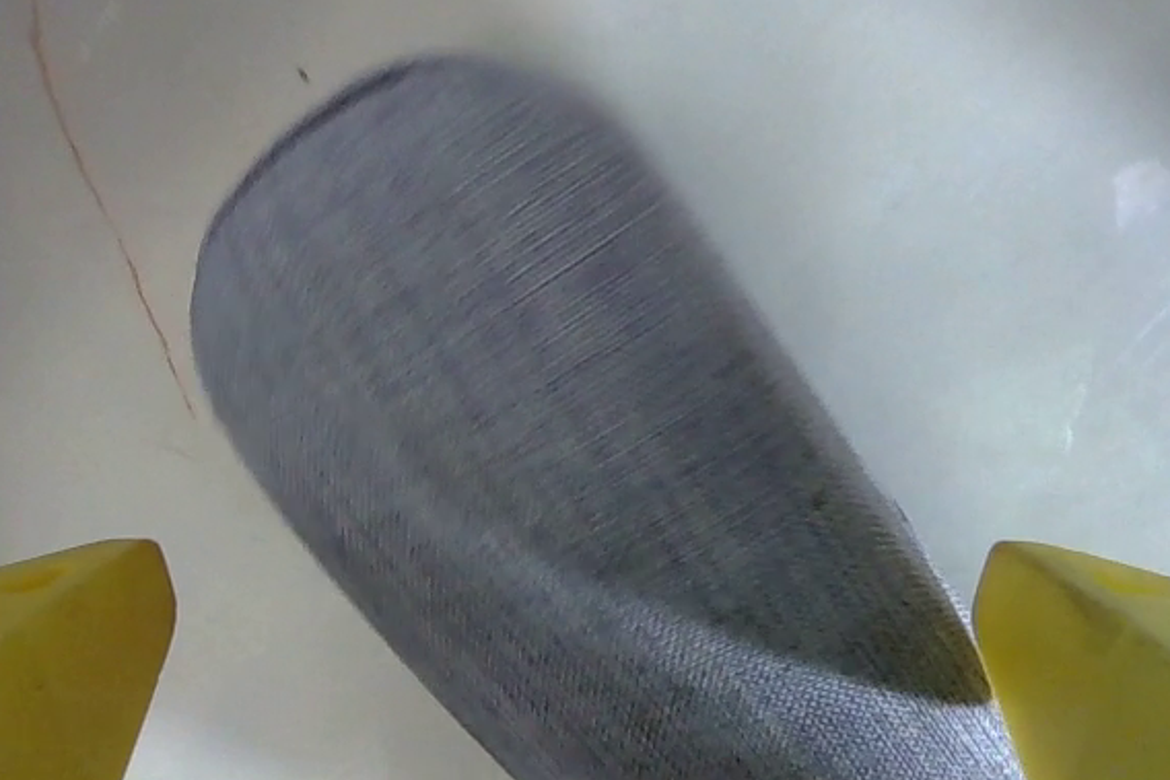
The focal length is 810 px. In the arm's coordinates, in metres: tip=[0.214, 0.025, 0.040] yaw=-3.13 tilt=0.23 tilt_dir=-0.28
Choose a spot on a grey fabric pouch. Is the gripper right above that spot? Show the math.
Grey fabric pouch: pixel (528, 484)
Going straight down, the gripper lands at: (608, 478)
Error right in the image ≈ -0.012 m
Error up in the image ≈ -0.002 m
Image right, in the arm's axes = (cos(yaw), sin(yaw)) = (cos(-3.13), sin(-3.13)) = (-1.000, -0.012)
Image up, in the arm's axes = (-sin(yaw), cos(yaw)) = (0.012, -1.000)
Move = error right × image right + error up × image up = -0.012 × (-1.000, -0.012) + (-0.002) × (0.012, -1.000) = (0.012, 0.002) m
New position = tip + move = (0.214, 0.025) + (0.012, 0.002) = (0.226, 0.027) m
Distance to move = √(0.012² + 0.002²) = 0.012 m
Lined up (within 0.02 m)? 0.012 < 0.02, so yes
